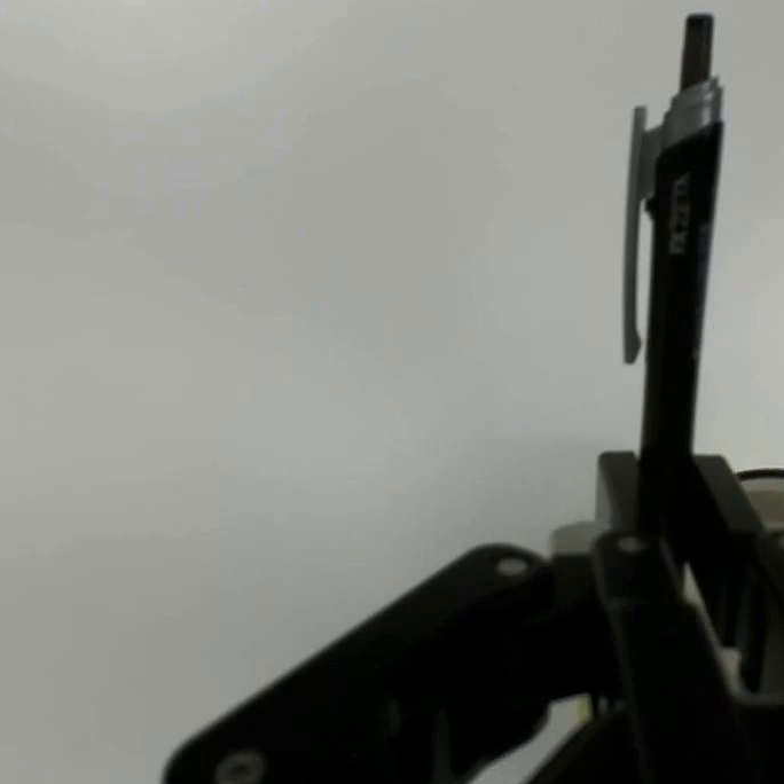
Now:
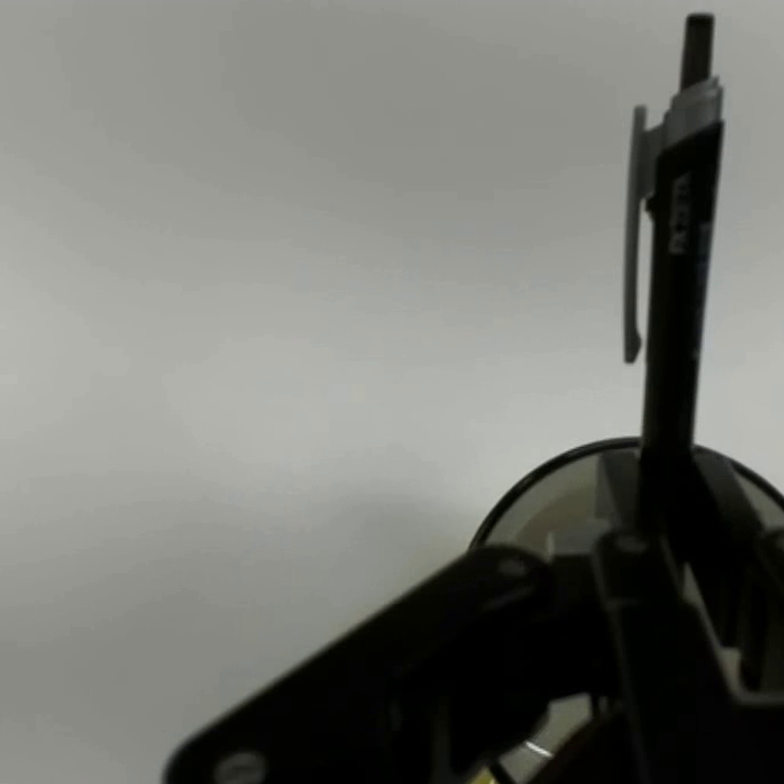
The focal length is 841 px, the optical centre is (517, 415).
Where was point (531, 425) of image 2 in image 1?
[721, 387]
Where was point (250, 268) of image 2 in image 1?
[510, 237]
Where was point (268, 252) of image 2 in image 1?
[525, 224]
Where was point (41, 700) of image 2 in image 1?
[363, 542]
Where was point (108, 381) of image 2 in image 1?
[406, 323]
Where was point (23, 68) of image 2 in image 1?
[345, 52]
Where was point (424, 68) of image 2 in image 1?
[671, 46]
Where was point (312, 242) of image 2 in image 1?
[560, 216]
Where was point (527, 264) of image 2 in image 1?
[739, 243]
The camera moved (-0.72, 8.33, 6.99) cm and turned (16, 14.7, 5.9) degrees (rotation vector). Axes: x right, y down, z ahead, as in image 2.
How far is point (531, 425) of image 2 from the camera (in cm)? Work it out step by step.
In image 1: (721, 387)
Lens distortion: small
With the camera's turn undone = (721, 387) rotated by (-16, -14.7, -5.9) degrees = (511, 614)
Shift in y = 614 - 425 = 189 px
Pixels from centre = 614 - 415 = 199 px
Depth = (focal length * move down - pixels from centre * move ahead) / shift = (841 * 8.33 - 199 * 6.99) / 189 = (7005.53 - 1391.01) / 189 = 5614.52 / 189 = 29.7 cm
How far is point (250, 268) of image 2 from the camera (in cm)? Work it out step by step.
In image 1: (510, 237)
Lens distortion: small
With the camera's turn undone = (510, 237) rotated by (-16, -14.7, -5.9) degrees = (284, 486)
Shift in y = 486 - 268 = 218 px
Pixels from centre = 486 - 415 = 71 px
Depth = (focal length * move down - pixels from centre * move ahead) / shift = (841 * 8.33 - 71 * 6.99) / 218 = (7005.53 - 496.29) / 218 = 6509.24 / 218 = 29.9 cm
